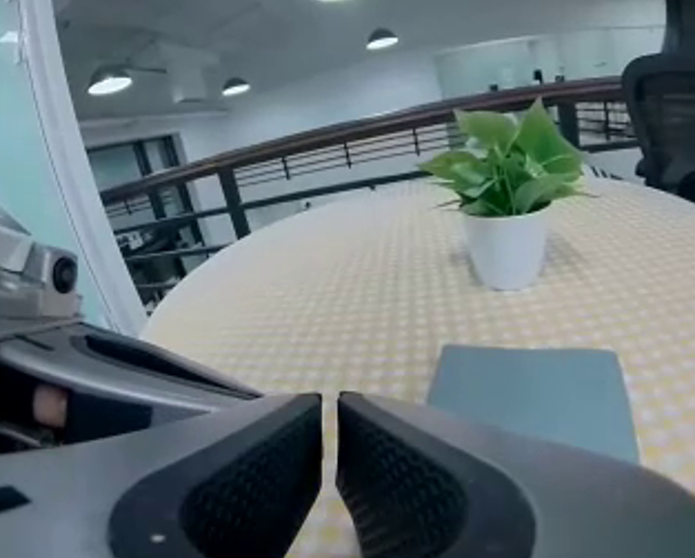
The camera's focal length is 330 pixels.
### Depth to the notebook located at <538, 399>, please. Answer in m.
About 0.231 m.

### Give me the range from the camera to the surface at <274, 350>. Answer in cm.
About 38.0 cm.

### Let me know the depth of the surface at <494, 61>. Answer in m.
About 5.100 m.

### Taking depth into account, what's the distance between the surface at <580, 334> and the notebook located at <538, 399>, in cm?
About 10.4 cm.

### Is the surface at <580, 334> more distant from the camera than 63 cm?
No.

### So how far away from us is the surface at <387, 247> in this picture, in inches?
About 22.9 in.

